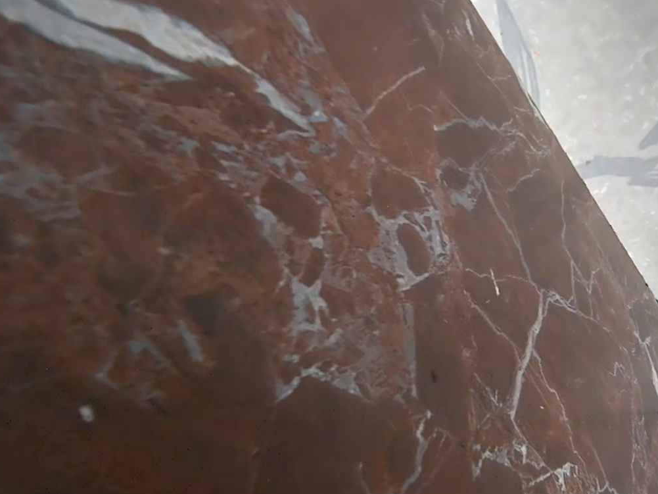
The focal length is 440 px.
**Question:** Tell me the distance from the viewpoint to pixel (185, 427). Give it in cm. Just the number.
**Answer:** 9.7

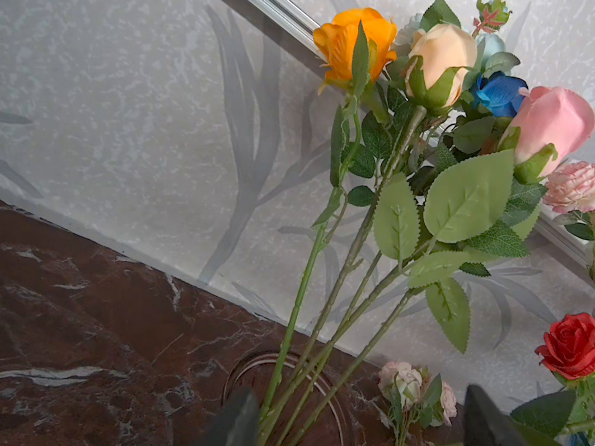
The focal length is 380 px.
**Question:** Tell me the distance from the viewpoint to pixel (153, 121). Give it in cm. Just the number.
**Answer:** 53.9

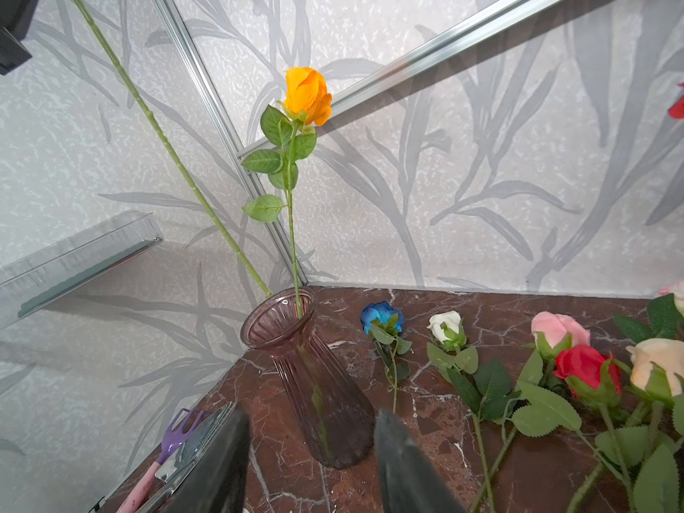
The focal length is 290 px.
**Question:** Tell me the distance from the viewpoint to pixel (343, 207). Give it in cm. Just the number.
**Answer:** 69.2

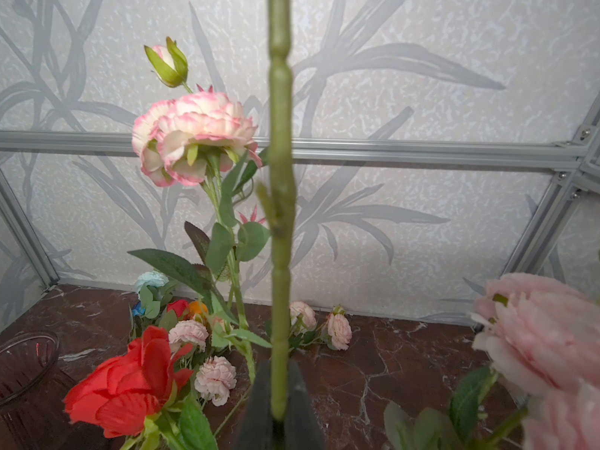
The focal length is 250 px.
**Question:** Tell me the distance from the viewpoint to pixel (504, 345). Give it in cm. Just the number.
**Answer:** 13.1

